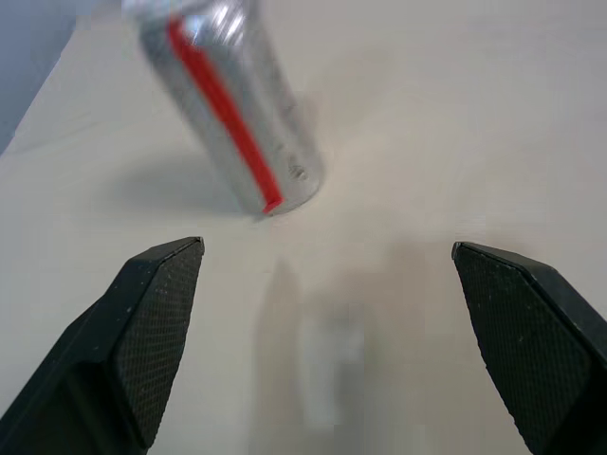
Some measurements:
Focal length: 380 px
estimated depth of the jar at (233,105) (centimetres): 16.4
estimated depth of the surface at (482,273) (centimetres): 8.8
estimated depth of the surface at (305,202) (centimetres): 21.3
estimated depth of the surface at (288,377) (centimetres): 15.1
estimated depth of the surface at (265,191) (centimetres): 19.7
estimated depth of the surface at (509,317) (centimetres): 7.6
